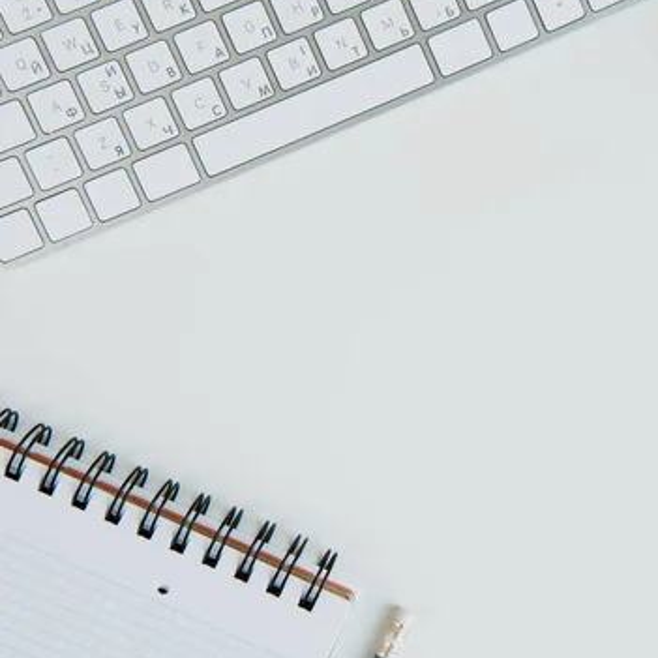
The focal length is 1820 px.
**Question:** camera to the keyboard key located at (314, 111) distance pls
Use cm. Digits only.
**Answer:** 67.9

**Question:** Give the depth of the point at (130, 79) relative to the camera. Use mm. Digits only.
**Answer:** 673

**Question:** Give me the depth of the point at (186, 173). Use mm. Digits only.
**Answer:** 680

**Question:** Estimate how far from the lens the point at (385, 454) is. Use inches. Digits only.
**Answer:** 28.0

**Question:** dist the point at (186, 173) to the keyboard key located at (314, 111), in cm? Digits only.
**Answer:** 5.3

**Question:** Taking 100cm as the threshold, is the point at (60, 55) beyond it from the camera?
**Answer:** no

